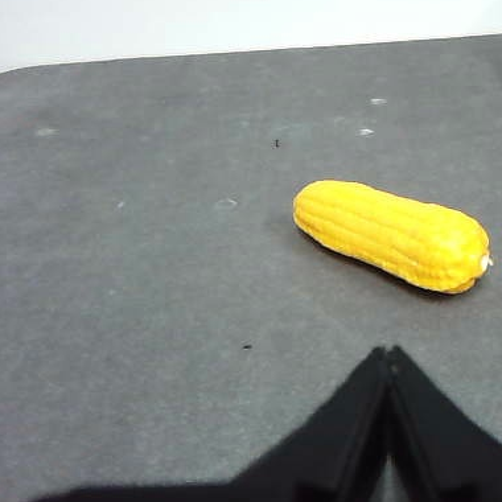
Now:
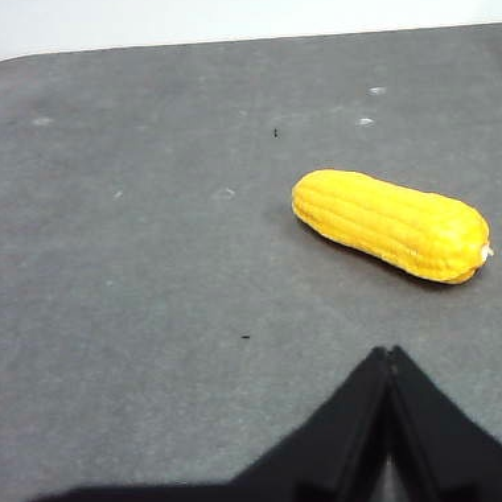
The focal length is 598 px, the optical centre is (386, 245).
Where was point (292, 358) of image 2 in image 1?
[293, 368]
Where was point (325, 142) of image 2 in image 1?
[326, 152]
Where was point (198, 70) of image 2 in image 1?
[200, 81]
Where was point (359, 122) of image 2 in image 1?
[360, 132]
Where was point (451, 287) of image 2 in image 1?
[451, 297]
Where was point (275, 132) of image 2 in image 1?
[276, 143]
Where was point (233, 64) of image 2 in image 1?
[234, 75]
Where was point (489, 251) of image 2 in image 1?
[489, 261]
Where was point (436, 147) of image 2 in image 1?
[436, 157]
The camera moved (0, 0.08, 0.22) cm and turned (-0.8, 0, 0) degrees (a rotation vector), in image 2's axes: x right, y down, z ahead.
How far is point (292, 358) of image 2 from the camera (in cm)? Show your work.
Match in image 1: (293, 368)
Lens distortion: small
Corrected for the turn = (293, 368) rotated by (0.8, 0, 0) degrees = (293, 359)
Disparity in x = 293 − 292 = 1 px, too small to triangulate
Estimated depth ≈ 28.4 cm
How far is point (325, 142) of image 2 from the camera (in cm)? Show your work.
Match in image 1: (326, 152)
Lens distortion: small
Corrected for the turn = (326, 152) rotated by (0.8, 0, 0) degrees = (326, 143)
Disparity in x = 326 − 325 = 1 px, too small to triangulate
Estimated depth ≈ 47.8 cm
